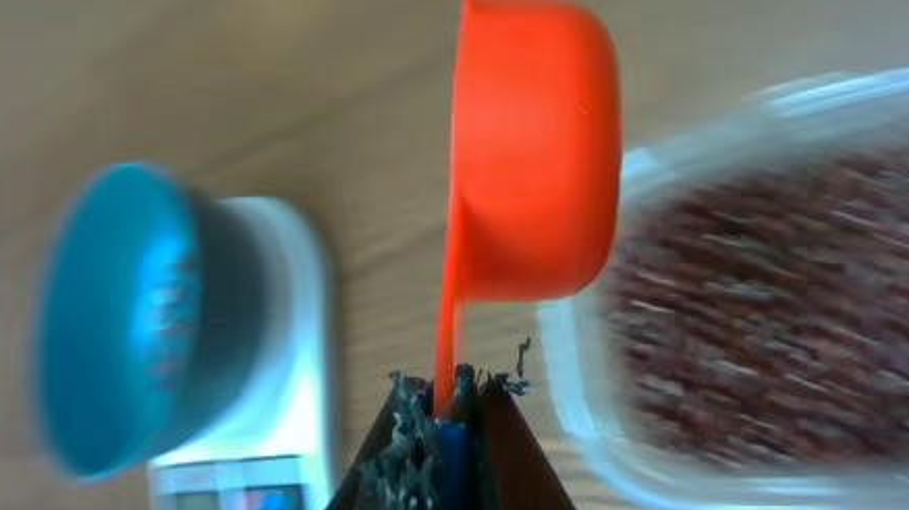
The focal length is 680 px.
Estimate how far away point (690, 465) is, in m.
0.218
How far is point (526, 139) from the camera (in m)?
0.102
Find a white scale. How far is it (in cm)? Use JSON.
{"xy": [241, 486], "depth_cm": 38.9}
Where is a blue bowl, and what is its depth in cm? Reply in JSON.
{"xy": [150, 293], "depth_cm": 44.2}
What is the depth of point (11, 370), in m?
0.655
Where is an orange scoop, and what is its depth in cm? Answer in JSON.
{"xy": [538, 144], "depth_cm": 10.2}
